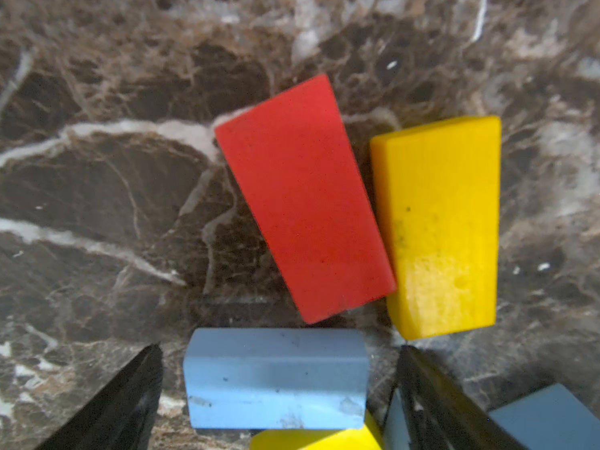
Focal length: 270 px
If the arm on the image's left takes whichever of the two is further left, which does it take, the red bar at column 303, row 197 or the yellow bar at column 439, row 226?
the red bar
Which side of the yellow bar at column 439, row 226 would I tap, left or right as seen in the image, to move it closer to the blue bar at column 274, row 378?
right
If you pan a magnifier upward starting at the photo's bottom edge, which of the blue bar at column 274, row 378 or the red bar at column 303, row 197 does it pass over first?
the blue bar
